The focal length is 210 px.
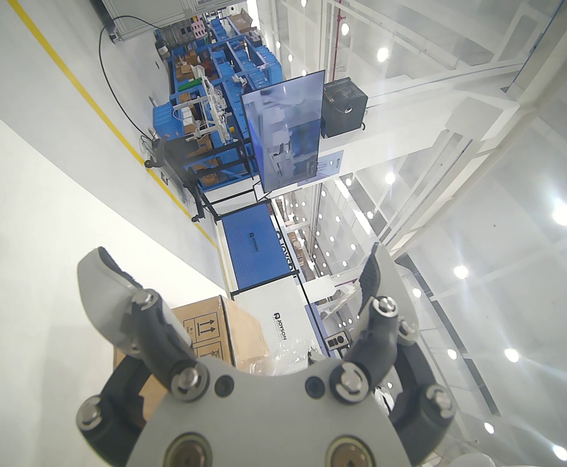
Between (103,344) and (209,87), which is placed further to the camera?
(209,87)

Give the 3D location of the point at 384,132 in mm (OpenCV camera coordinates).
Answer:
(1819, -1690, 3319)

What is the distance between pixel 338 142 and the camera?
3336 millimetres

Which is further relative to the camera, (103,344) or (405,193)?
(405,193)

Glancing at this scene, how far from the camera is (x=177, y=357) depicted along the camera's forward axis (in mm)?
65

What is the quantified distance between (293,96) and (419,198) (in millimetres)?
4014

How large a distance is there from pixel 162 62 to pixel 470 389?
9.428 m

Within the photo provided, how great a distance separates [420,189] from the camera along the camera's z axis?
447.7 centimetres

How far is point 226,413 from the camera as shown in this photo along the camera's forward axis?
52mm

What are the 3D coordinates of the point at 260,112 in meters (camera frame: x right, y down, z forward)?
(-0.100, -1.184, 1.976)

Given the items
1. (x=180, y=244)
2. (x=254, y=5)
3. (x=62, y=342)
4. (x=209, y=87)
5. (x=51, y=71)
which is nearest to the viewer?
(x=62, y=342)

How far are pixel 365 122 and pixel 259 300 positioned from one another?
10.779 feet

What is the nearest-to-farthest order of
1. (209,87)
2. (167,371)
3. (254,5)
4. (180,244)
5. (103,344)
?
1. (167,371)
2. (103,344)
3. (180,244)
4. (209,87)
5. (254,5)

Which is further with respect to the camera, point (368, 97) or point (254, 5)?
point (254, 5)

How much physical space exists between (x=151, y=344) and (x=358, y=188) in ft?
20.449

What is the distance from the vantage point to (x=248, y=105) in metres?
1.882

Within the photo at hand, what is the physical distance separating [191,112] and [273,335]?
3.424 m

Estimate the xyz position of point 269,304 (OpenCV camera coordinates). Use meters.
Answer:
(-0.032, 1.022, 3.203)

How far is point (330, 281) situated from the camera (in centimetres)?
575.7

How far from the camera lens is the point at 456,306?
4570 millimetres

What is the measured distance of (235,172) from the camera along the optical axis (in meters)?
3.202

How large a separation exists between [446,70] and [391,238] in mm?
3562

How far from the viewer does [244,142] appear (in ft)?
7.922
